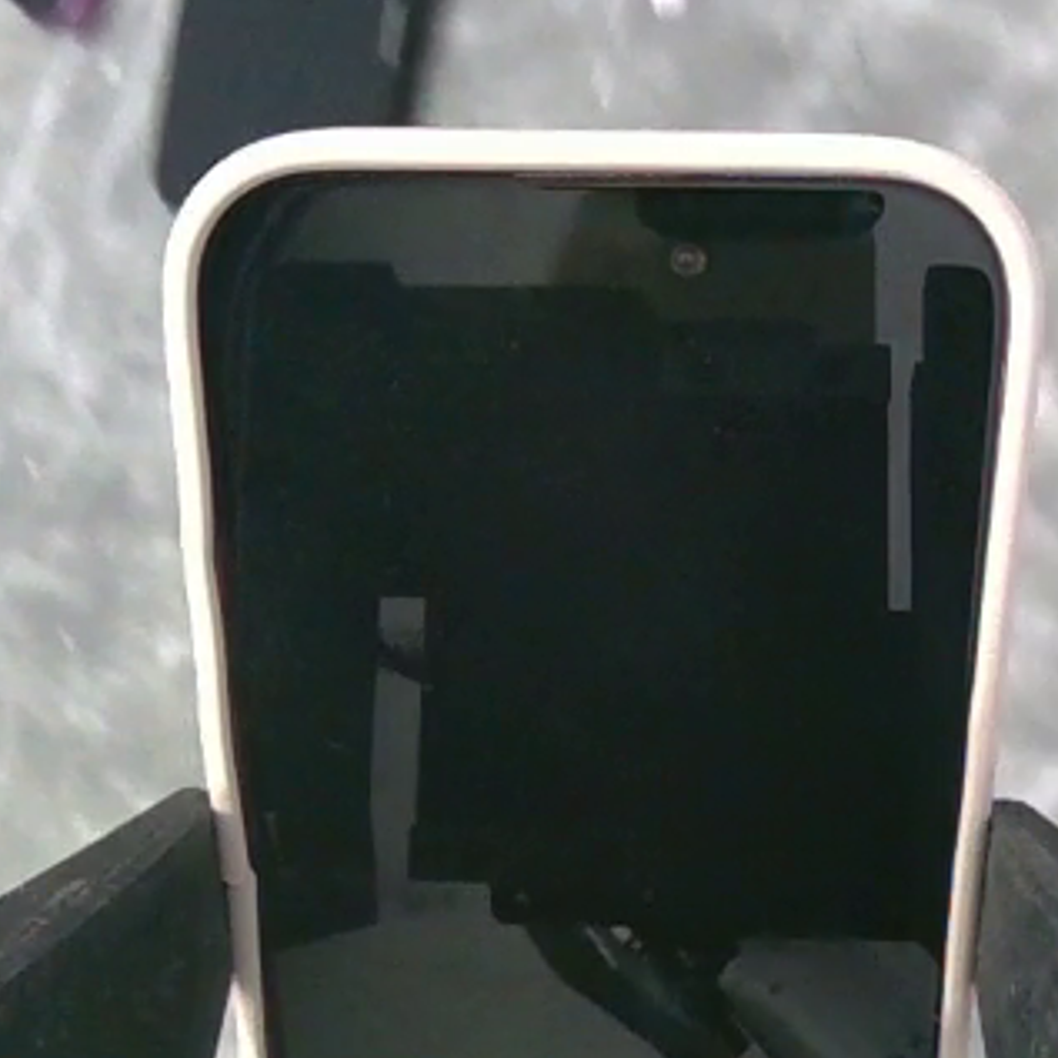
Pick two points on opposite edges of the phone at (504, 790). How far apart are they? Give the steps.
Actual span ≈ 7.2 cm
Opposite edges: (211, 790), (989, 790)
Span in the image = 989 - 211 = 778 px
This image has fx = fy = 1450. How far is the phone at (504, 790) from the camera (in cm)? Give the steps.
Distance from the camera = focal length × actual span / span in the image = 1450 × 7.2 / 778 = 13.4 cm
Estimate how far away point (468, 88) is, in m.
0.276
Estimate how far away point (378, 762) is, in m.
0.135
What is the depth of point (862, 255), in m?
0.119
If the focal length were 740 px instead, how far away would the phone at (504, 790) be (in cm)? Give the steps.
Distance from the camera = focal length × actual span / span in the image = 740 × 7.2 / 778 = 6.8 cm
